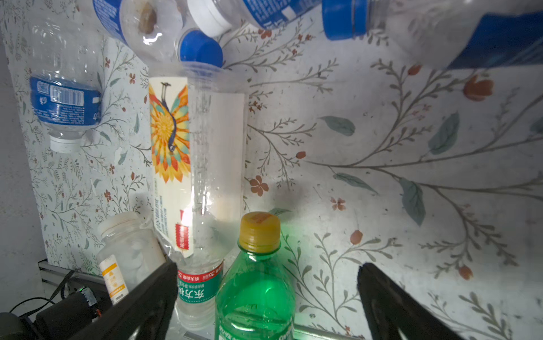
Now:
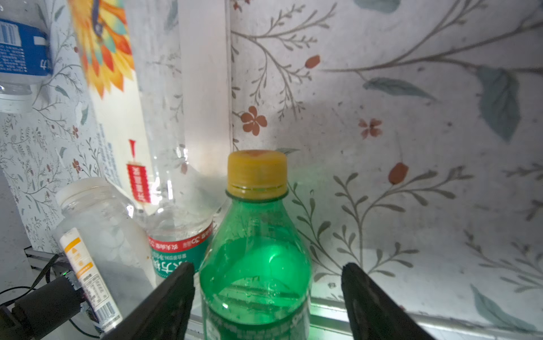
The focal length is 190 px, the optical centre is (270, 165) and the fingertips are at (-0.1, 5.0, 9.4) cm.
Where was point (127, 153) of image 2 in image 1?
[177, 217]
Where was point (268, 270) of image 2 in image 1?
[264, 300]
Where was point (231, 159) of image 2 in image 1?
[242, 223]
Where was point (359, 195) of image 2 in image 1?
[331, 249]
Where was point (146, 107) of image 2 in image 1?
[193, 192]
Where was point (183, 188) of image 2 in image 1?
[208, 236]
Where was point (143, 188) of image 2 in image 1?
[184, 240]
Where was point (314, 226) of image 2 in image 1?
[300, 268]
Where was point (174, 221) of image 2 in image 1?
[199, 260]
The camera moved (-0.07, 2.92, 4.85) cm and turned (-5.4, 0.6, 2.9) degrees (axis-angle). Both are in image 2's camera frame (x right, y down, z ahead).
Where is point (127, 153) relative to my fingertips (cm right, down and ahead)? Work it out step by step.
Match in image 1: (177, 217)
Lens distortion: small
Without the rotation = (177, 217) rotated by (5.4, -0.6, -2.9) degrees = (179, 203)
Parallax in x = 179 − 127 = 52 px
Pixels from centre = 179 − 270 = -91 px
Depth = (focal length × move right − pixels from centre × move ahead) / parallax = (190 × (-0.07) − (-91) × 4.85) / 52 = (-13.3 − (-441.35)) / 52 = 428.05 / 52 = 8.2 cm
Right of the camera = (x − centre x) × depth / focal length = (127 − 270) × 8.2 / 190 = -6.2 cm
Down from the camera = (y − centre y) × depth / focal length = (153 − 165) × 8.2 / 190 = -0.5 cm
From the fingertips = (right, down, depth) − fingertips = (-6.2, -0.5, 8.2) − (-0.1, 5.0, 9.4) = (-6.1, -5.5, -1.2) cm
Between the fingers? no
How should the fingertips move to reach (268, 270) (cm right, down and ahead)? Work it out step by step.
Match in image 1: (264, 300)
Lens distortion: small
Without the rotation = (264, 300) rotated by (5.4, -0.6, -2.9) degrees = (268, 275)
Parallax in y = 275 − 270 = 5 px, too small to triangulate
Depth by eye ≈ 8.4 cm
Right of the camera ≈ -0.1 cm
Down from the camera ≈ 4.4 cm
From the fingertips = (right, down, depth) − fingertips = (-0.1, 4.4, 8.4) − (-0.1, 5.0, 9.4) = (0.0, -0.6, -1.0) cm
Between the fingers? maybe
